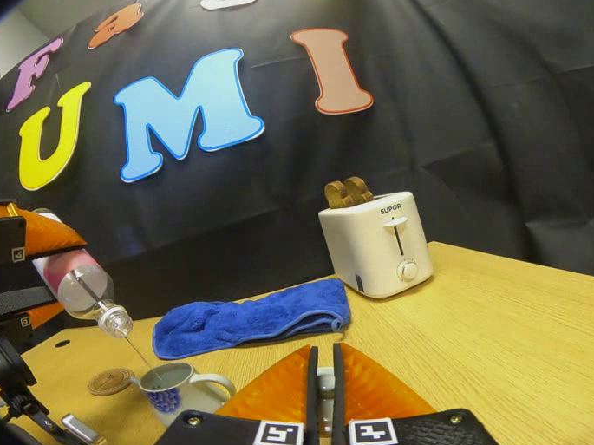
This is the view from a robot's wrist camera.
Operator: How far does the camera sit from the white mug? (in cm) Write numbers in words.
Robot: sixteen centimetres
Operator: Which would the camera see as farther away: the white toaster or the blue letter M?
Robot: the blue letter M
